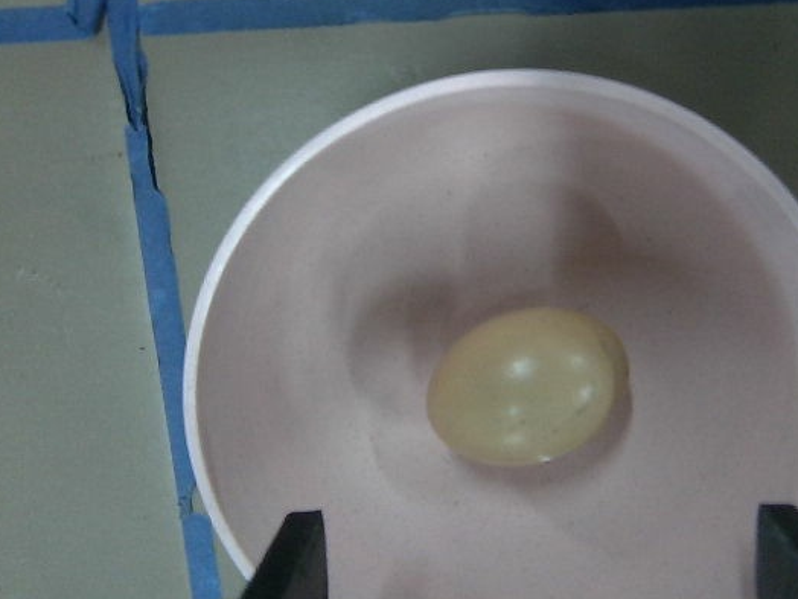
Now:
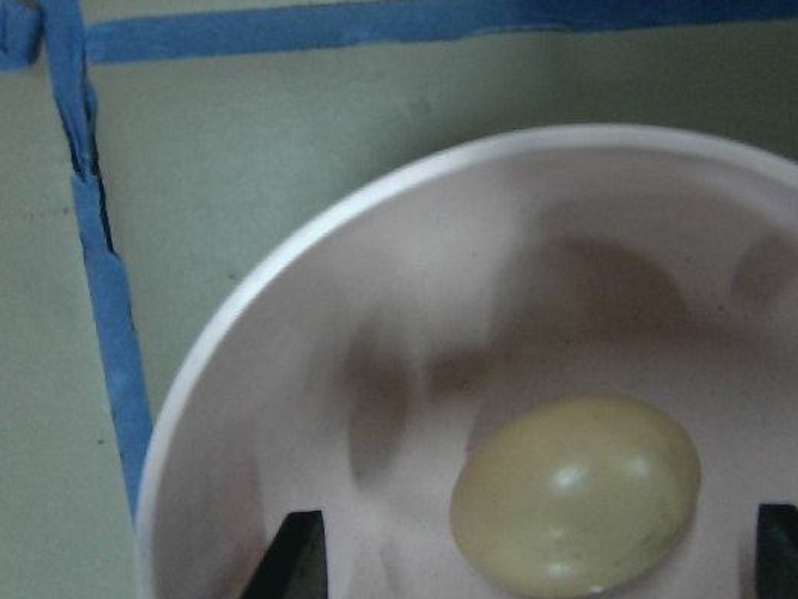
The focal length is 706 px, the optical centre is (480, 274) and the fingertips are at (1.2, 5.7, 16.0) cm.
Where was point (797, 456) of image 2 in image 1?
[707, 361]
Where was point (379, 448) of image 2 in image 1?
[372, 354]
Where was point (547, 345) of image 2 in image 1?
[511, 271]
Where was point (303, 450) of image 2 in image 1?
[310, 346]
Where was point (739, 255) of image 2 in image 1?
[659, 193]
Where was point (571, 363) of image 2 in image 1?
[531, 287]
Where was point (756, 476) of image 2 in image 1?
[677, 379]
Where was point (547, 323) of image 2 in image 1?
[511, 254]
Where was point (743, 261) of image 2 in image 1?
[663, 198]
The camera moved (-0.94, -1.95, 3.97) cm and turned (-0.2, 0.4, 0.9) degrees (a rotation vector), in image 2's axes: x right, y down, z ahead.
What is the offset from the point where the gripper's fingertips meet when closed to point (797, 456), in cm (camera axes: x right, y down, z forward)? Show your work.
In image 1: (707, 361)
Lens distortion: small
Corrected for the turn = (707, 361) rotated by (0.2, -0.4, -0.9) degrees = (703, 355)
Shift in y = 355 - 456 = -101 px
Pixels from centre = 355 - 274 = 81 px
Depth = (focal length · move down - pixels from centre · move ahead) / shift = (706 · (-1.95) - 81 · 3.97) / (-101) = (-1376.7 - 321.57) / (-101) = -1698.27 / (-101) = 16.8 cm
Right of the camera = (x - centre x) · depth / focal length = (797 - 480) · 16.8 / 706 = 7.5 cm
Down from the camera = (y - centre y) · depth / focal length = (456 - 274) · 16.8 / 706 = 4.3 cm
Offset = (right, down, depth) - fingertips = (7.5, 4.3, 16.8) - (1.2, 5.7, 16.0) = (6.3, -1.4, 0.8) cm
Between the fingers? no
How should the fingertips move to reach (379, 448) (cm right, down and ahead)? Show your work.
In image 1: (372, 354)
Lens distortion: small
Corrected for the turn = (372, 354) rotated by (0.2, -0.4, -0.9) degrees = (368, 353)
Shift in y = 353 - 448 = -95 px
Pixels from centre = 353 - 274 = 79 px
Depth = (focal length · move down - pixels from centre · move ahead) / shift = (706 · (-1.95) - 79 · 3.97) / (-95) = (-1376.7 - 313.63) / (-95) = -1690.33 / (-95) = 17.8 cm
Right of the camera = (x - centre x) · depth / focal length = (379 - 480) · 17.8 / 706 = -2.5 cm
Down from the camera = (y - centre y) · depth / focal length = (448 - 274) · 17.8 / 706 = 4.4 cm
Offset = (right, down, depth) - fingertips = (-2.5, 4.4, 17.8) - (1.2, 5.7, 16.0) = (-3.7, -1.3, 1.8) cm
Between the fingers? no
